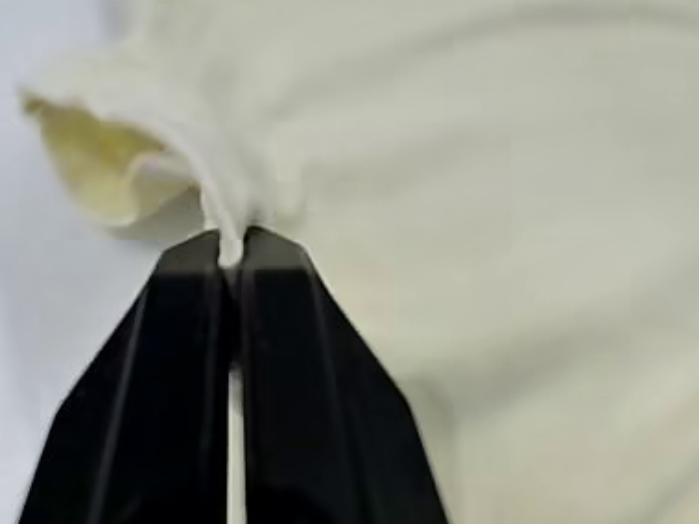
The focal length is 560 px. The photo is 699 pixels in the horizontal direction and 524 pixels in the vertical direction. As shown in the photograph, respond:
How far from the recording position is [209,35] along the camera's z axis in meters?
0.204

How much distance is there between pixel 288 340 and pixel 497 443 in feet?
0.466

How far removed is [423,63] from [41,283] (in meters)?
0.164

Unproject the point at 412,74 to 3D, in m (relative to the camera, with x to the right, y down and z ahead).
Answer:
(0.024, -0.074, 0.220)

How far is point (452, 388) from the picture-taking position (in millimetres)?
186

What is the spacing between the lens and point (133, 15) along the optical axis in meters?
0.204

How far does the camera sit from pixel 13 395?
161mm

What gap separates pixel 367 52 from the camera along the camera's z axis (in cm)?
21.6

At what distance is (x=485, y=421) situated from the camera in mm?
189

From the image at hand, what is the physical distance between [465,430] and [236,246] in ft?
0.419

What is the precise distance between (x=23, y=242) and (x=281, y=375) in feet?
0.498

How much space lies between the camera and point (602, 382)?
0.662 ft

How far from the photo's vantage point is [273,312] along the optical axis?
69 mm

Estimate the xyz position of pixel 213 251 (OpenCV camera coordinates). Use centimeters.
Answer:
(-2.1, -0.2, 8.3)

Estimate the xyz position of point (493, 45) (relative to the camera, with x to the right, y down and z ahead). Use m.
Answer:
(0.059, -0.090, 0.237)

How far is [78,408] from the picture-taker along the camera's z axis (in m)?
0.060

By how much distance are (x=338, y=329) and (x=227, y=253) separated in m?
0.024
